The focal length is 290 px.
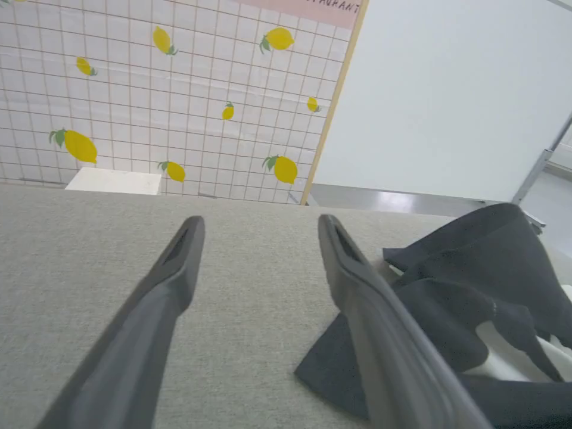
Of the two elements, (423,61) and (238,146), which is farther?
(423,61)

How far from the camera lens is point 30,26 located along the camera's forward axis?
574 millimetres

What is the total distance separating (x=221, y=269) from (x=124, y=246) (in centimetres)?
9.2

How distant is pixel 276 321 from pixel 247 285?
4.1 centimetres

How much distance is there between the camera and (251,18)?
2.288 ft

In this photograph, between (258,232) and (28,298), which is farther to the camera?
(258,232)

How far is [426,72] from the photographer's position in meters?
1.096

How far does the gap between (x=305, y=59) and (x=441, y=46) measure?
1.925 feet

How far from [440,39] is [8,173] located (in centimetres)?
145.2

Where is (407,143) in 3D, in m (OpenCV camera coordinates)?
(0.494, -0.294, 1.251)

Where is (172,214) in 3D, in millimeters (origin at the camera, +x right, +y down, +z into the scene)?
(-131, -1, 325)

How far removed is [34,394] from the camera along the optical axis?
142 millimetres

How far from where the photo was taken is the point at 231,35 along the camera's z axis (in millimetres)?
706

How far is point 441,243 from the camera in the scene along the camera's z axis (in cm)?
30.0

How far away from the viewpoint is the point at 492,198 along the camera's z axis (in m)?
1.543

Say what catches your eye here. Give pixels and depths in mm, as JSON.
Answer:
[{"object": "black cloth", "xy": [483, 280], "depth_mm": 260}]

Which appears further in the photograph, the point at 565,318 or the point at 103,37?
the point at 103,37

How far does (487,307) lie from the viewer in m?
0.230
